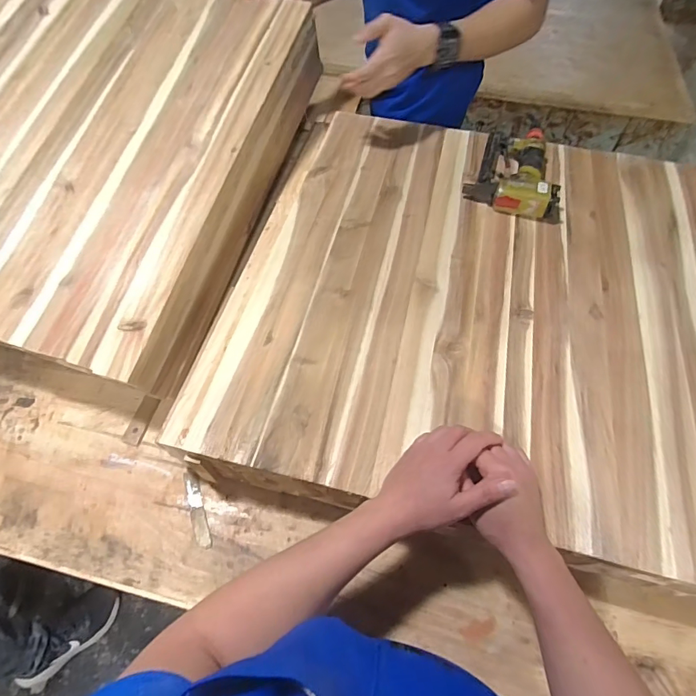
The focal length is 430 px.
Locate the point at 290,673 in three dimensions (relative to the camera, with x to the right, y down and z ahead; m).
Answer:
(-0.030, 0.168, 0.220)

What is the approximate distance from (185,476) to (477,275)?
0.506m

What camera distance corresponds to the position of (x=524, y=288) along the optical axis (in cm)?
61.2

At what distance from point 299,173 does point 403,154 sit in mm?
188

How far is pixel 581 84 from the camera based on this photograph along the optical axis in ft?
4.732

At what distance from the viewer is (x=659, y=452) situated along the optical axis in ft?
1.613

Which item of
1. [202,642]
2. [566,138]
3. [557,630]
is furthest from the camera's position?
[566,138]

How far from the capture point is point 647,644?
49.6cm

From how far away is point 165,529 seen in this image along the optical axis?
0.556m

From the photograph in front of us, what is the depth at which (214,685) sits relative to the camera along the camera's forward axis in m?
0.213

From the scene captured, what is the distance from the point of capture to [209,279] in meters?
0.658

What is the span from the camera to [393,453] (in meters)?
0.490

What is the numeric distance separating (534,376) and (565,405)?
49 mm

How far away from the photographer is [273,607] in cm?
36.1

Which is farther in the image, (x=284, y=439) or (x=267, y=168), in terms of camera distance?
(x=267, y=168)

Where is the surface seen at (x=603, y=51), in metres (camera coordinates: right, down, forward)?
(0.909, -1.055, 1.517)

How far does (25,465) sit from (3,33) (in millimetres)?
758

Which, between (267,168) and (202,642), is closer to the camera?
(202,642)

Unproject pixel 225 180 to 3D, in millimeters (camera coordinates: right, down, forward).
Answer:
(-181, -248, 632)

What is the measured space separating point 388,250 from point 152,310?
1.134ft

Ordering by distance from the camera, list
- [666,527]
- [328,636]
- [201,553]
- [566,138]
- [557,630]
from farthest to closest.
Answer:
1. [566,138]
2. [201,553]
3. [666,527]
4. [557,630]
5. [328,636]

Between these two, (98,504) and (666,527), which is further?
(98,504)

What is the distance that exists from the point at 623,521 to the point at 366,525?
27.8cm
